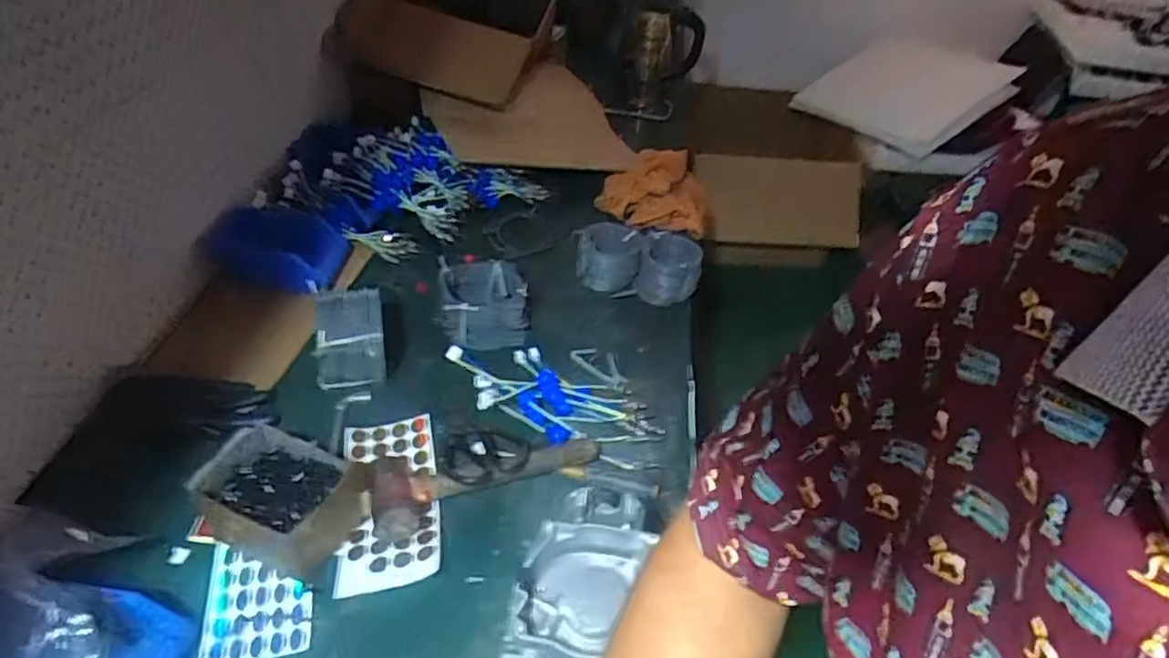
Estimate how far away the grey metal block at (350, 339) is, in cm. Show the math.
Endpoints: (350, 290), (350, 387)
Physical size ≈ 13.0 cm
Size in pixels = 387 − 290 = 97 px
Focal length ≈ 680 px
Depth = focal length × physical size ÷ size in pixels = 680 × 13.0 ÷ 97 = 91.1 cm
